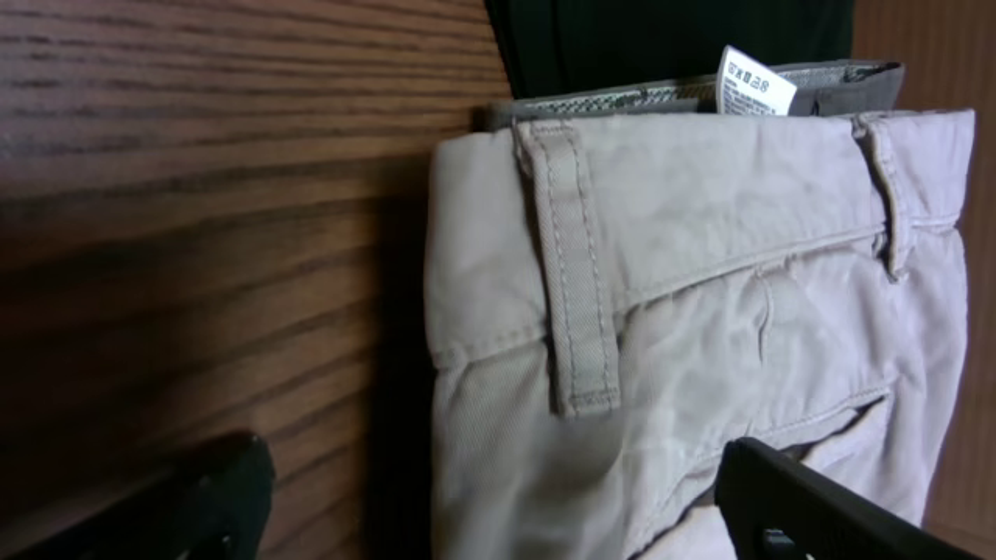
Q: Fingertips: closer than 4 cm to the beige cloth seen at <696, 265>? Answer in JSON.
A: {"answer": false}
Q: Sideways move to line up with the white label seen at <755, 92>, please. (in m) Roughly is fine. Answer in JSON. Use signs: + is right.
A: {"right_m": 0.08}
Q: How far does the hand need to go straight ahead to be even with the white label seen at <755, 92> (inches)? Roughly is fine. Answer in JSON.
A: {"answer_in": 4}
